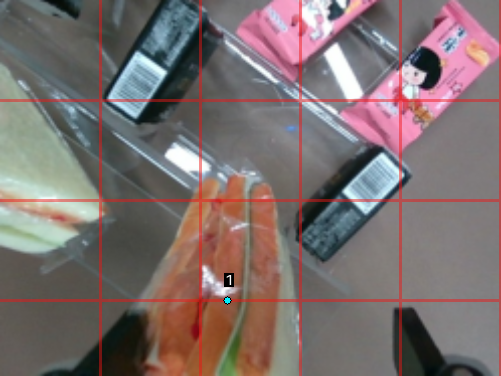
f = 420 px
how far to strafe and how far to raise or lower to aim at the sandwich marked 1 Left by 1.7 cm / up by 0.6 cm
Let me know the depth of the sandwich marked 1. 15.1 cm
